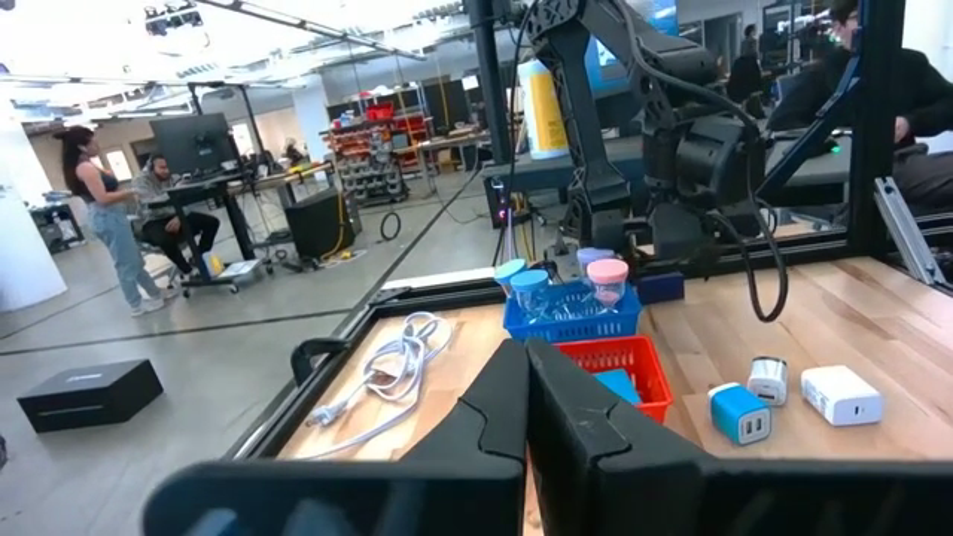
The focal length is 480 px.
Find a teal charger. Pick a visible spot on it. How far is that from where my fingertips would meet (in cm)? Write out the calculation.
Where the fingertips would meet: pixel (525, 357), depth ≈ 11.0 cm
Teal charger: pixel (739, 410), depth ≈ 37.0 cm
Ahead = object depth - fingertip depth = 37.0 - 11.0 = 26.0 cm
Right of the fingertips ≈ 19.0 cm
Down from the fingertips ≈ 8.7 cm
Distance = √(ahead² + right² + down²) = √(26.0² + 19.0² + 8.7²) = 33.4 cm
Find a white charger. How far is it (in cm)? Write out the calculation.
Position in the image: (839, 393)
Edges: (823, 414), (860, 377)
Apparent size = √((860 - 823)² + (414 - 377)²) = 52 px
Physical size ≈ 4.2 cm
Distance = focal length × physical size / apparent size = 480 × 4.2 / 52 = 38.8 cm
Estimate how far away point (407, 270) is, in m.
3.565
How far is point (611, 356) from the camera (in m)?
0.467
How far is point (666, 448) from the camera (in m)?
0.059
